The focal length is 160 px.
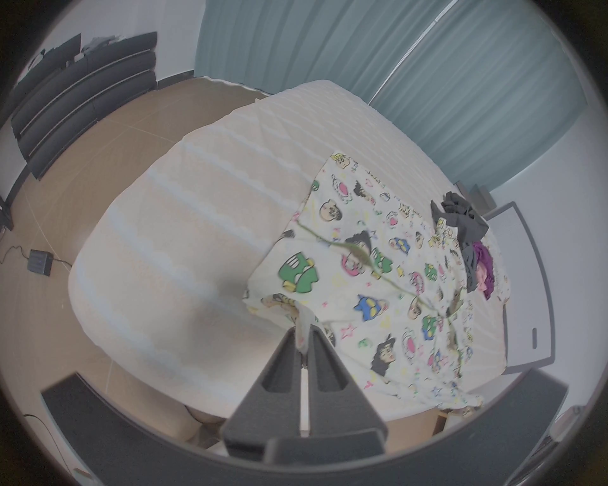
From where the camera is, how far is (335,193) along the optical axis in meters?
0.289

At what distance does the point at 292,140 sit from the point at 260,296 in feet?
1.024

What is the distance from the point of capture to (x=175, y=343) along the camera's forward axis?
11.3cm

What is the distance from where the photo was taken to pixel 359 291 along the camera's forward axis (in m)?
0.206

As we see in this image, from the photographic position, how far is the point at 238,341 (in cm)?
13.8

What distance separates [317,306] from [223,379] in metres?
0.127

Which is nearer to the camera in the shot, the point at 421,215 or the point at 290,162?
the point at 290,162

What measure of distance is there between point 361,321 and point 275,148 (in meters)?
0.320

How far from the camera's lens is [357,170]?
0.352 metres

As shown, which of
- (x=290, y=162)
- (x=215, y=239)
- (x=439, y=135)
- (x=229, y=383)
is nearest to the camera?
(x=229, y=383)

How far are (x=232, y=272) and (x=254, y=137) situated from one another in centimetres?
25.7

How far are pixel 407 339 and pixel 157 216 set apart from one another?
0.393 meters

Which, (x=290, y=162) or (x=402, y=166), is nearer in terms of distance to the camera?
(x=290, y=162)

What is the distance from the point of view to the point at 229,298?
15.3 cm

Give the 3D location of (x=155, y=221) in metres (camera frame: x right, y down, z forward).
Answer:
(-0.169, -0.024, 0.147)

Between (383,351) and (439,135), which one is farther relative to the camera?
(439,135)

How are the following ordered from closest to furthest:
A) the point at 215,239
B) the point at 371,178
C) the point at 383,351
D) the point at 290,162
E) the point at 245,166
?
the point at 215,239 → the point at 383,351 → the point at 245,166 → the point at 290,162 → the point at 371,178

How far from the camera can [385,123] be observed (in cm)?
79.3

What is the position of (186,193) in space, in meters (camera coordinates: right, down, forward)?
(-0.149, -0.063, 0.177)

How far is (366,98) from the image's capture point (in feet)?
3.285

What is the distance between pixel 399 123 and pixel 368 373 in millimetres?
1669

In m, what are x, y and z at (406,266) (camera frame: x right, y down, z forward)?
(0.203, 0.046, 0.288)

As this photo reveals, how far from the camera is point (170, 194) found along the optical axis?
168 mm
